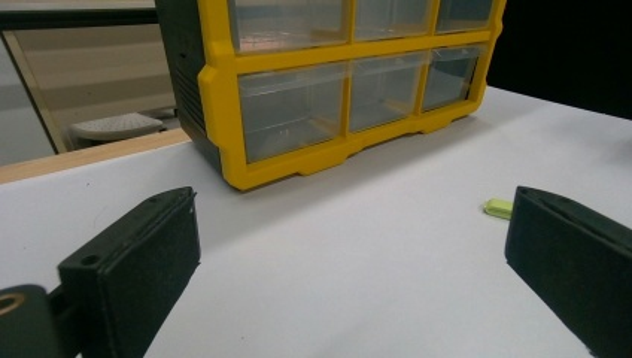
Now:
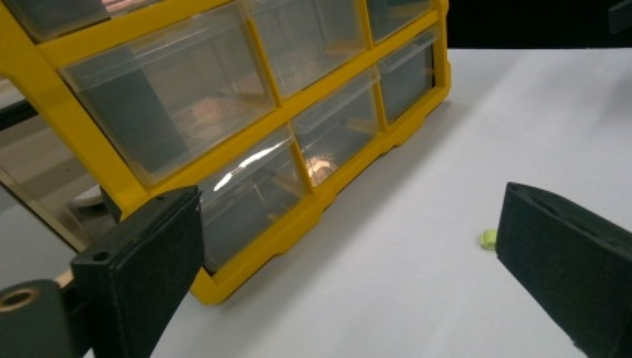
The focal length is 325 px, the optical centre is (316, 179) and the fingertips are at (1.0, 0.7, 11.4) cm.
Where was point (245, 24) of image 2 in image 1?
out of view
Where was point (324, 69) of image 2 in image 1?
[391, 33]
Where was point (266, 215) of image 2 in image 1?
[298, 140]
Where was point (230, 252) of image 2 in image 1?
[263, 154]
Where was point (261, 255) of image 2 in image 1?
[288, 166]
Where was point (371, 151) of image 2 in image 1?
[401, 126]
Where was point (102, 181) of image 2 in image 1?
[206, 22]
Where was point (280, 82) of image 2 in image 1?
[356, 25]
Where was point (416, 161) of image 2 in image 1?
[437, 147]
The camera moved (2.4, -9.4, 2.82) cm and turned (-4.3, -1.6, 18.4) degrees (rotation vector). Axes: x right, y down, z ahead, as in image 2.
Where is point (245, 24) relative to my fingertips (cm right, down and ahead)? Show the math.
In image 1: out of view, so can't triangulate
Depth ≈ 22.5 cm
Right of the camera = (x − centre x) × depth / focal length = (245 − 316) × 22.5 / 325 = -4.9 cm
Down from the camera = (y − centre y) × depth / focal length = (24 − 179) × 22.5 / 325 = -10.7 cm
Offset = (right, down, depth) − fingertips = (-4.9, -10.7, 22.5) − (1.0, 0.7, 11.4) = (-5.9, -11.4, 11.1) cm
Is that point where the fingertips would close? no
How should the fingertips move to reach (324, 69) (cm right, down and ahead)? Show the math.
In image 1: (391, 33)
Lens distortion: small
Corrected for the turn = (391, 33) rotated by (4.3, 1.6, -18.4) degrees = (347, -17)
Parallax in y = -17 − 69 = -86 px
Pixels from centre = -17 − 179 = -196 px
Depth = (focal length × move down − pixels from centre × move ahead) / parallax = (325 × (-9.4) − (-196) × 2.82) / (-86) = (-3055 − (-552.72)) / (-86) = -2502.28 / (-86) = 29.1 cm
Right of the camera = (x − centre x) × depth / focal length = (324 − 316) × 29.1 / 325 = 0.7 cm
Down from the camera = (y − centre y) × depth / focal length = (69 − 179) × 29.1 / 325 = -9.8 cm
Offset = (right, down, depth) − fingertips = (0.7, -9.8, 29.1) − (1.0, 0.7, 11.4) = (-0.3, -10.5, 17.7) cm
Is that point where the fingertips would close? no
